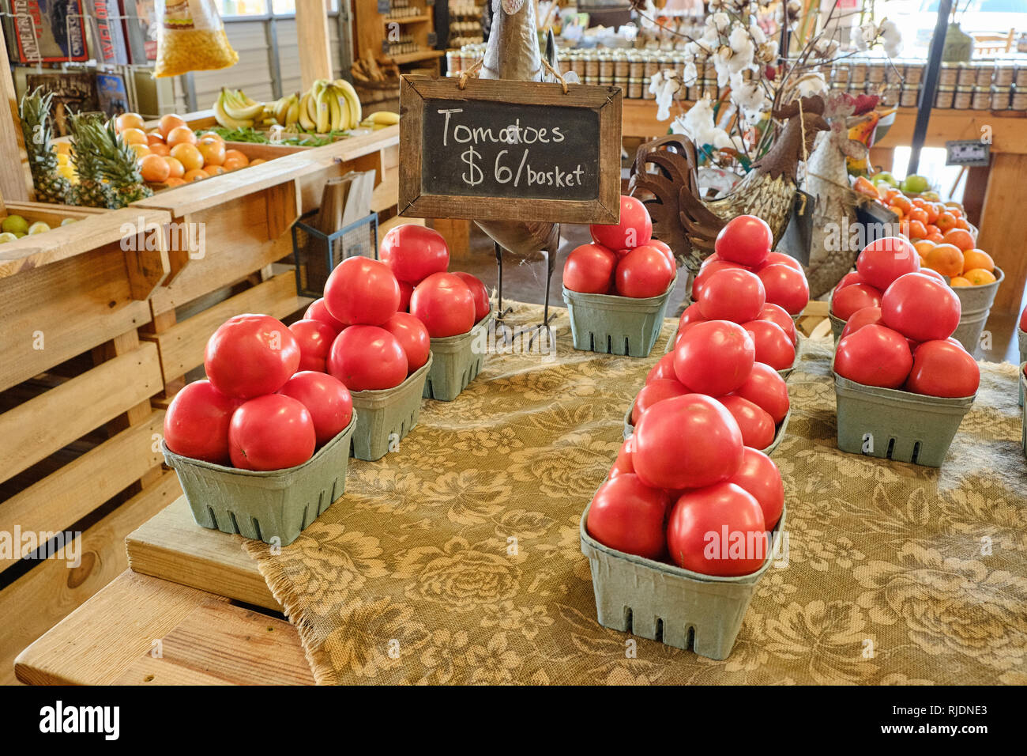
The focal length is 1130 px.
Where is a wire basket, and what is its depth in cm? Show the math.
Location: (329, 251)
Endpoints: (296, 270), (377, 223)
Apparent size = sqrt((377 - 296)^2 + (270 - 223)^2) = 94 px
Real size: about 18.6 cm
Depth = focal length * real size / apparent size = 1130 * 18.6 / 94 = 223.6 cm
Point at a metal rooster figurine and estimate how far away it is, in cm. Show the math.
Location: (746, 198)
Endpoints: (651, 215), (828, 126)
Apparent size = sqrt((828 - 651)^2 + (215 - 126)^2) = 198 px
Real size: about 28.4 cm
Depth = focal length * real size / apparent size = 1130 * 28.4 / 198 = 162.1 cm
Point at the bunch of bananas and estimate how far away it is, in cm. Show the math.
Location: (329, 107)
Endpoints: (287, 125), (359, 100)
Apparent size = sqrt((359 - 287)^2 + (125 - 100)^2) = 76 px
Real size: about 17.1 cm
Depth = focal length * real size / apparent size = 1130 * 17.1 / 76 = 254.2 cm
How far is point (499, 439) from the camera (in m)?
1.253
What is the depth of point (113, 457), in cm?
176.1
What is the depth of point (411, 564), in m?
1.086
